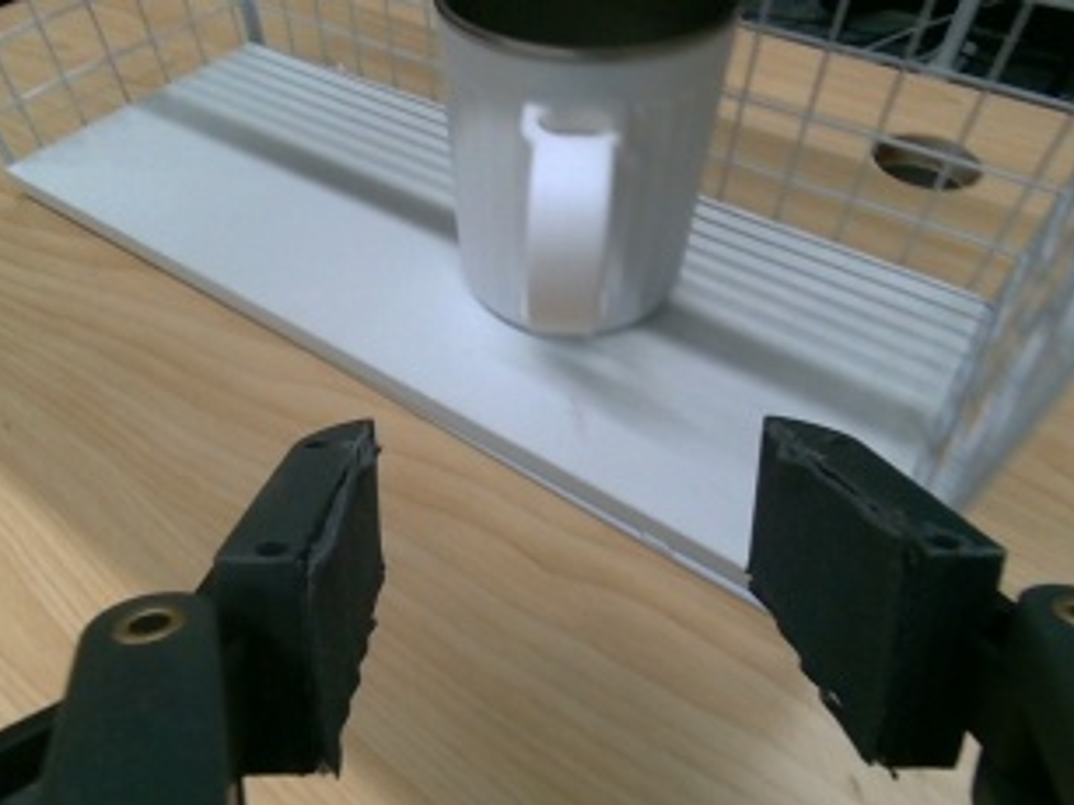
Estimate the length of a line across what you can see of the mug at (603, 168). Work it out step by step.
Real size ≈ 7.6 cm
Endpoints: (453, 168), (701, 168)
Apparent size = 701 - 453 = 248 px
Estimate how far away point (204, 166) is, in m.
0.342
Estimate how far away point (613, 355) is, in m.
0.262
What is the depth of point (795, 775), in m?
0.191
